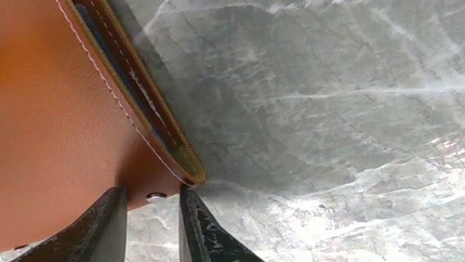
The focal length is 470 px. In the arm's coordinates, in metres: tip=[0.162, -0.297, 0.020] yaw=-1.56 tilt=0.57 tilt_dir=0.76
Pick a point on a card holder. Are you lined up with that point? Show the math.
Card holder: pixel (79, 135)
Going straight down, the gripper lands at: (152, 198)
Gap right in the image: about -0.022 m
Gap up in the image: about 0.019 m
Image right, in the arm's axes = (cos(yaw), sin(yaw)) = (cos(-1.56), sin(-1.56)) = (0.011, -1.000)
Image up, in the arm's axes = (-sin(yaw), cos(yaw)) = (1.000, 0.011)
Move = gap right * image right + gap up * image up = -0.022 * (0.011, -1.000) + 0.019 * (1.000, 0.011) = (0.019, 0.022) m
Goal = tip + move = (0.162, -0.297) + (0.019, 0.022) = (0.181, -0.275) m
Length of the move = sqrt(0.019^2 + 0.022^2) = 0.029 m
Lined up (within 0.02 m)? 0.029 >= 0.02, so no
